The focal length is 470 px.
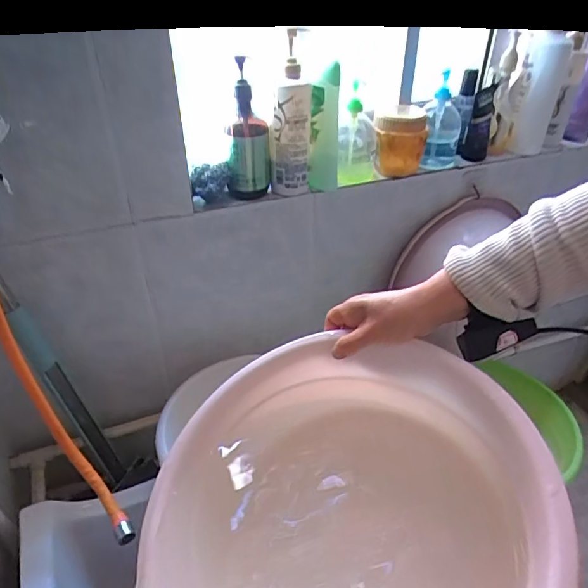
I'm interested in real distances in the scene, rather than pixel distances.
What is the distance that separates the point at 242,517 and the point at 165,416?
1.162ft

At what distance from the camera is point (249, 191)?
78.5cm

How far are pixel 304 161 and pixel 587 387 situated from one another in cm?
134.8

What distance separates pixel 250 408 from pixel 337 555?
0.567 feet

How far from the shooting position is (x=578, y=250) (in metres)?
0.408

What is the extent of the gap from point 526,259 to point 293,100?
18.03 inches

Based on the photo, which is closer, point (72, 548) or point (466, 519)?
point (466, 519)

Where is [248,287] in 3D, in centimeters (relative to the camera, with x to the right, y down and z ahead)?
(-8.5, -1.2, 87.3)

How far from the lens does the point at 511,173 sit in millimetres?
964

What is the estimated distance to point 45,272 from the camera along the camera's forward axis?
0.714m

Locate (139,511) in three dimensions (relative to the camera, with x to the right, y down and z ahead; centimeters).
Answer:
(-25.3, 35.6, 77.5)

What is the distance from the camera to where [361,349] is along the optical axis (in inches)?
19.39

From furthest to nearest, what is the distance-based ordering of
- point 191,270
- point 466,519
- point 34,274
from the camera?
1. point 191,270
2. point 34,274
3. point 466,519

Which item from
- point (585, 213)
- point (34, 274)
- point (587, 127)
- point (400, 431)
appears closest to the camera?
point (585, 213)

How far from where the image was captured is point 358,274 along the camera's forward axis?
38.19 inches

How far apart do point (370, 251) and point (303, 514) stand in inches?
22.22

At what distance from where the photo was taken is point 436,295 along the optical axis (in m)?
0.455

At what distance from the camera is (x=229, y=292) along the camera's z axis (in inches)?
34.18

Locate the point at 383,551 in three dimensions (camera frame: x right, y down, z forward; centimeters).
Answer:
(9.1, 26.2, 48.3)

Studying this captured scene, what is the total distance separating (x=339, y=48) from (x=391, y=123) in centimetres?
17.1

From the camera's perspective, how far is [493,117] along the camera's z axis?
0.922 metres

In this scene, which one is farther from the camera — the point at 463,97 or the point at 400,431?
the point at 463,97

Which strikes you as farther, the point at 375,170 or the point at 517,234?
the point at 375,170
